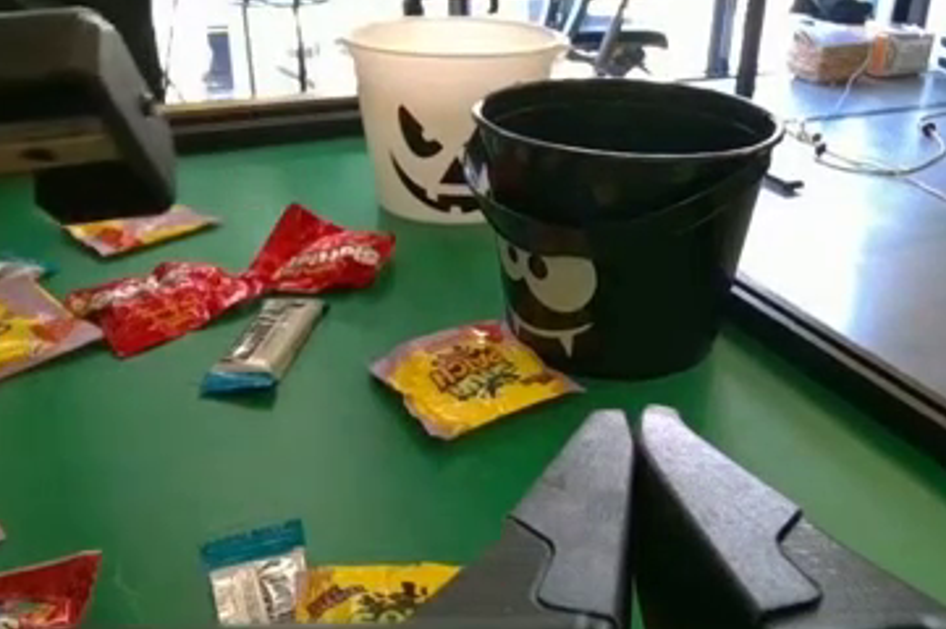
**Estimate how far the red squarish packet at pixel x=318, y=258 lies from the black bucket at pixel x=632, y=184 in the physical scene. Report lengths in inches. Write numbers in words.**
nine inches

**Would you mind estimating how wide the black bucket at pixel x=632, y=184 is, in inches? Write numbers in words.**
five inches

